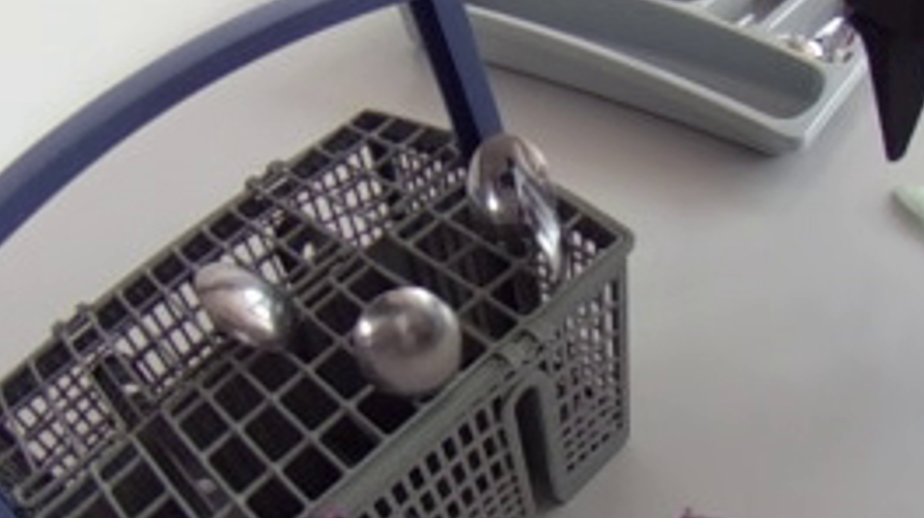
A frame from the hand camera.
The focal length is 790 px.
If one sentence says the basket seen at x=162, y=435 is not left of centre and another says the basket seen at x=162, y=435 is not right of centre, which sentence is correct, the second or the first?
The second
Would the basket seen at x=162, y=435 have to move rightward in the picture to reach its centre?
Yes
